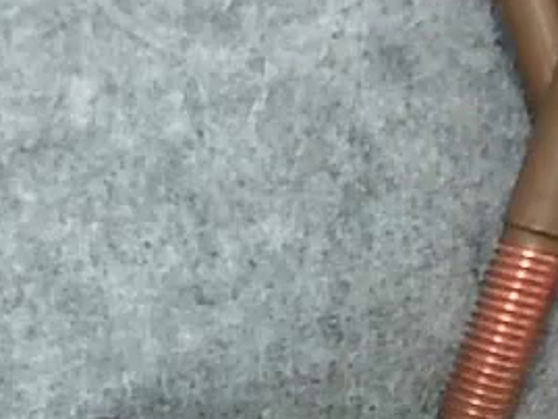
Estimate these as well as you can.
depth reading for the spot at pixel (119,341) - 12.8 cm
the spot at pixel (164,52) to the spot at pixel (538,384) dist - 7.0 cm
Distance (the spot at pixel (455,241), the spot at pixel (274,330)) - 2.8 cm
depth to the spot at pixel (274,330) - 13.1 cm
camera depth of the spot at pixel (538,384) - 13.6 cm
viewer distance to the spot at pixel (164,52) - 13.4 cm
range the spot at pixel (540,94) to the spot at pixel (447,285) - 2.8 cm
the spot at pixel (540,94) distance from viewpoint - 13.4 cm
